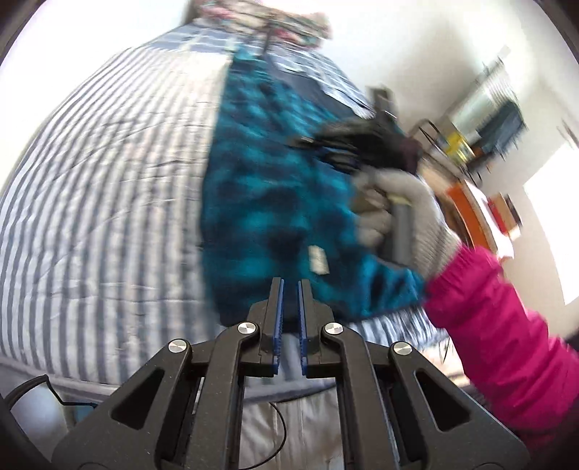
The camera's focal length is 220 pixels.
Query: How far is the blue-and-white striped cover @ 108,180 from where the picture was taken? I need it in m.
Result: 0.188m
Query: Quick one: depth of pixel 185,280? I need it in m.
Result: 0.188m
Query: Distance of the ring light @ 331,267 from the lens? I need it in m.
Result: no ring light in this image
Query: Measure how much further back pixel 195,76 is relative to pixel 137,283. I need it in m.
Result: 0.210m
